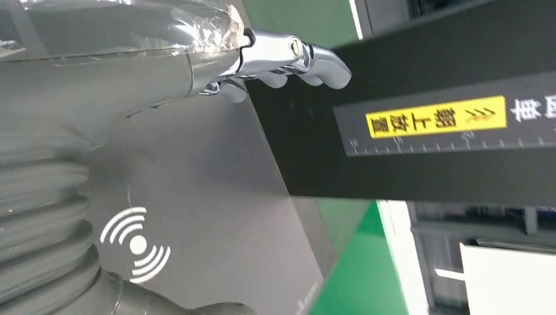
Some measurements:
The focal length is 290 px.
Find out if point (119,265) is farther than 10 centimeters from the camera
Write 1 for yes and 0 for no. 1
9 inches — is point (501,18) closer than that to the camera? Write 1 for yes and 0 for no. 1
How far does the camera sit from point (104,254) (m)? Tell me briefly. Looking through the camera, point (104,254) is about 0.179 meters away.
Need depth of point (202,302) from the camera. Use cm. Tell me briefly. The z-distance from the camera to point (202,302) is 23.7 centimeters.
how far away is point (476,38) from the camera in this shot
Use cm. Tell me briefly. The camera is separated from point (476,38) by 16.6 centimeters.
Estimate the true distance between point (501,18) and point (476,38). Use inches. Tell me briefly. Point (476,38) lies at a distance from point (501,18) of about 0.5 inches.
